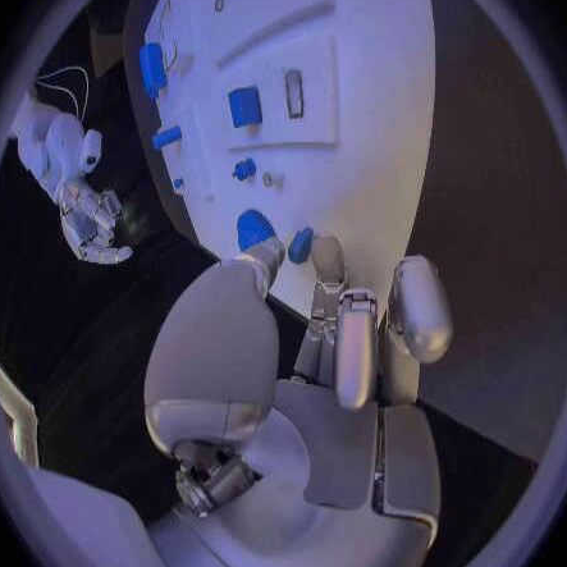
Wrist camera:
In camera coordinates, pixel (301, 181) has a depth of 4.9 in.
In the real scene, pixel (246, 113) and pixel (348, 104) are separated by 2.6 in, point to point.
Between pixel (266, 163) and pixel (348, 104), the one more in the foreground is pixel (348, 104).
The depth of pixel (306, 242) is 5.5 in.
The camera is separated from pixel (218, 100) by 4.7 in.
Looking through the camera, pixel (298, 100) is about 3.3 in away.
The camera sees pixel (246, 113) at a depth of 3.8 in.
